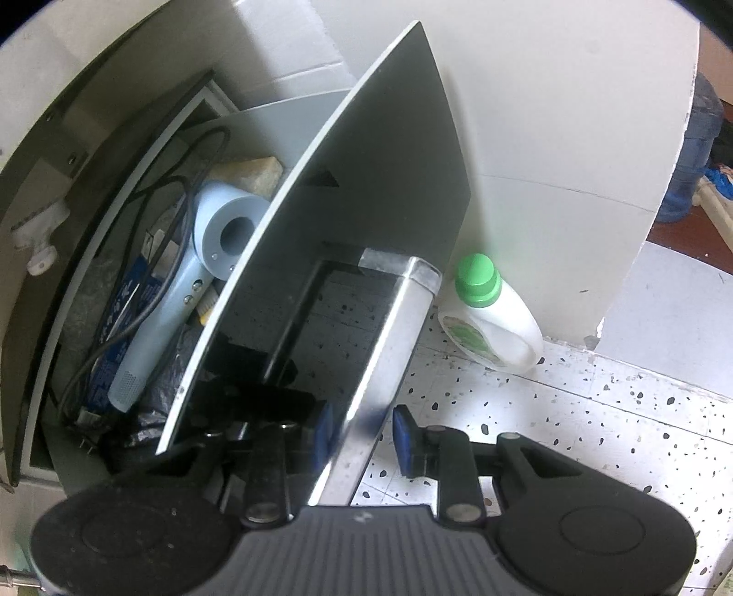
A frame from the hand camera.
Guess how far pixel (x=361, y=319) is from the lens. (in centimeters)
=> The depth is 11.6 centimeters.
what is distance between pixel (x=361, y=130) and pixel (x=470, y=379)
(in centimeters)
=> approx 56.7 centimeters
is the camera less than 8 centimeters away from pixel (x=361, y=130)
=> No.
